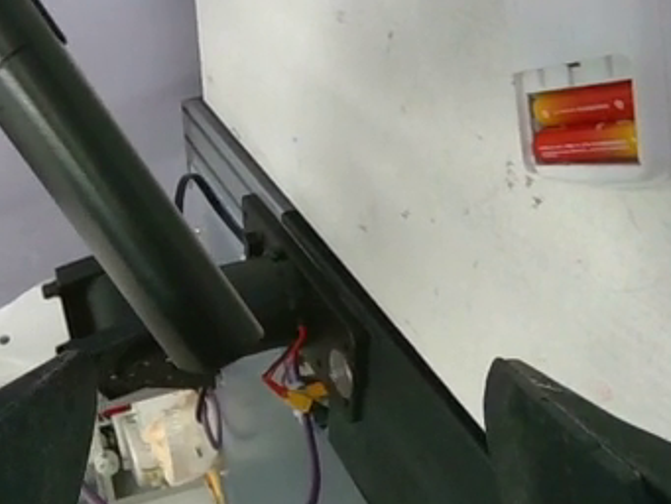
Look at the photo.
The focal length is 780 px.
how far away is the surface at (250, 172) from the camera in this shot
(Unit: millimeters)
Maybe 574 mm.
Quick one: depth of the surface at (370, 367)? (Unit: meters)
Around 0.435 m.
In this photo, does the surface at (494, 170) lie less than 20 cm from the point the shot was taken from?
no
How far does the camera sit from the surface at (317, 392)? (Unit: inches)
20.1 in, roughly.
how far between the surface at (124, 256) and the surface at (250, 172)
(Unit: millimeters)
roughly 454 mm
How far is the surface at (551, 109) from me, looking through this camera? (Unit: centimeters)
The surface at (551, 109) sits about 22.8 cm away.
